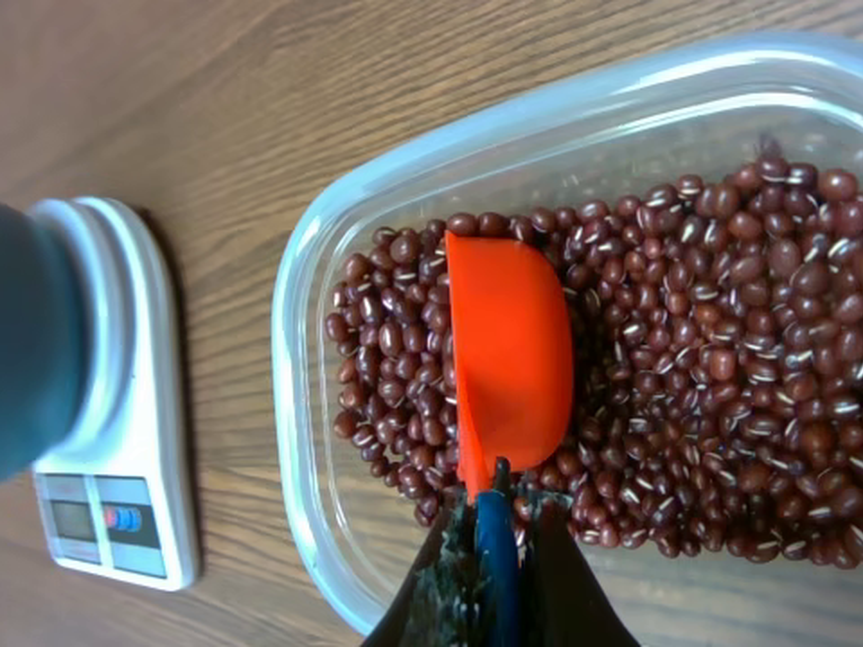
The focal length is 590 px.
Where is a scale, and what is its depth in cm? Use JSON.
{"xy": [112, 477], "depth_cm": 32.0}
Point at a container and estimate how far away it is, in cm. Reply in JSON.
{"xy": [443, 173], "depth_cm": 13.4}
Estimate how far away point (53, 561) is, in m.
0.415
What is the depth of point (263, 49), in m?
0.281
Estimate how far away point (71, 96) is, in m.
0.401
